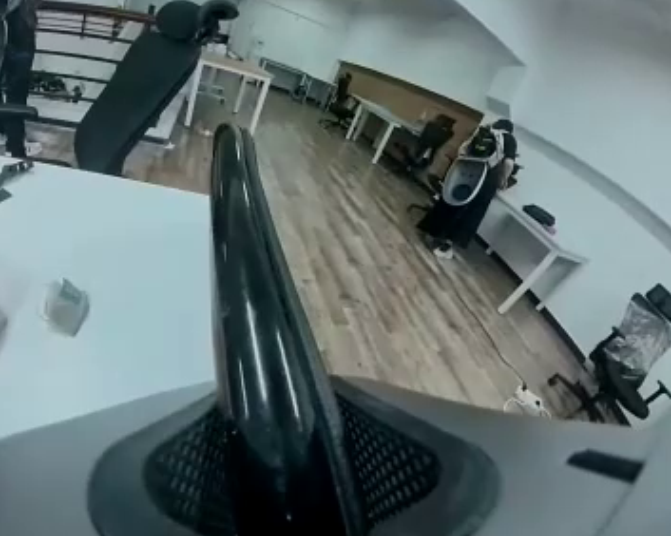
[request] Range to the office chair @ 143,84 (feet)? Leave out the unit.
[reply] 1.8
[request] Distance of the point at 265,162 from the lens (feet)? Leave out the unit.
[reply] 8.4
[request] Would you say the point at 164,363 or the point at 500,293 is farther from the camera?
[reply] point at 500,293
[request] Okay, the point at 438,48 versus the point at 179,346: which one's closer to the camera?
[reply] point at 179,346
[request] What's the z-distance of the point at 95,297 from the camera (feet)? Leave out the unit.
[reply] 0.7
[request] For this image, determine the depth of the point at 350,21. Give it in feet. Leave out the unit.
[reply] 17.0
